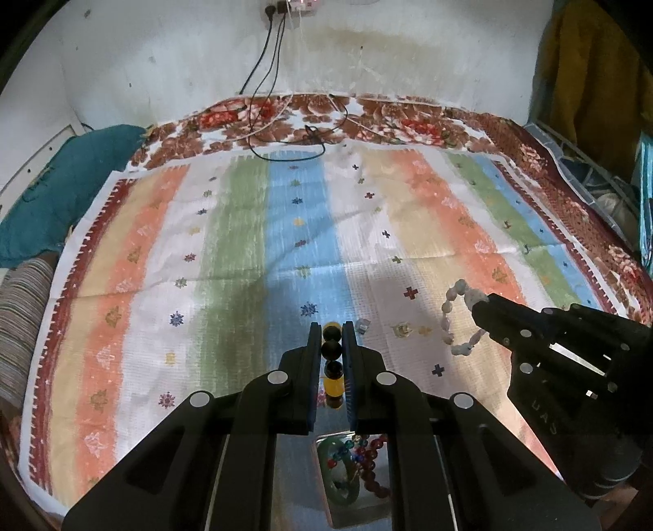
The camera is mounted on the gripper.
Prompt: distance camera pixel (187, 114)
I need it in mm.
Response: 665 millimeters.

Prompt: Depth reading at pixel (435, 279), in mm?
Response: 348 millimeters.

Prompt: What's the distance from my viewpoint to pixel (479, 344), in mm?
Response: 283 millimeters.

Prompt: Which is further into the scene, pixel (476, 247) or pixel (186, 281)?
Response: Pixel (476, 247).

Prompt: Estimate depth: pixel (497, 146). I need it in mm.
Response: 708 millimeters.

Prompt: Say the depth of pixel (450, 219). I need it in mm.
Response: 441 millimeters.

